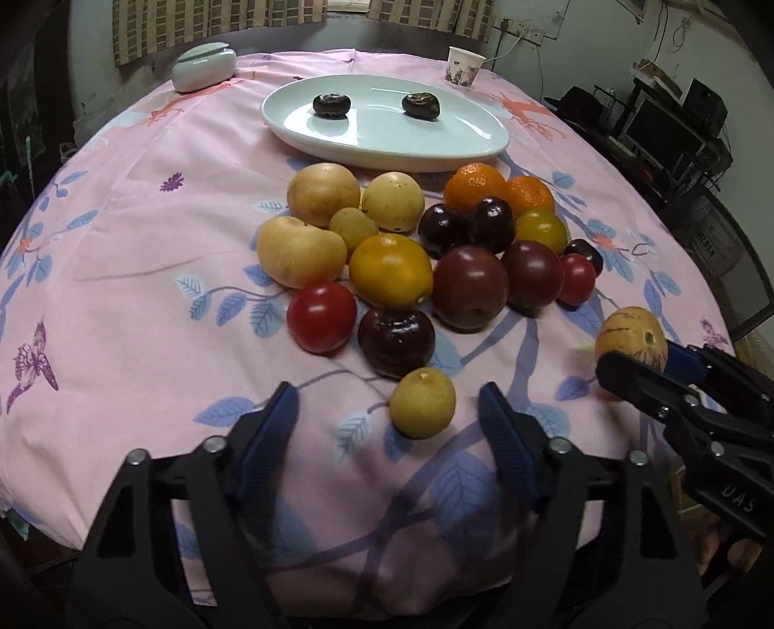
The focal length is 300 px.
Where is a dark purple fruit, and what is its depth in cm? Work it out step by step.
Location: (396, 343)
Edge pixels: (358, 341), (434, 346)
Size in pixels = √((434 - 358)² + (346 - 341)²) = 76 px
Physical size ≈ 3.2 cm
Distance = focal length · physical size / size in pixels = 300 · 3.2 / 76 = 12.6 cm
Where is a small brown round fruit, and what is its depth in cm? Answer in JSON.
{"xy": [632, 333], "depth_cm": 9.7}
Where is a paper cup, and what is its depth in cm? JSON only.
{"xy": [463, 66], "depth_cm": 40.2}
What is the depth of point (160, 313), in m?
0.13
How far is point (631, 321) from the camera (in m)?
0.10
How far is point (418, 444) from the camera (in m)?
0.10
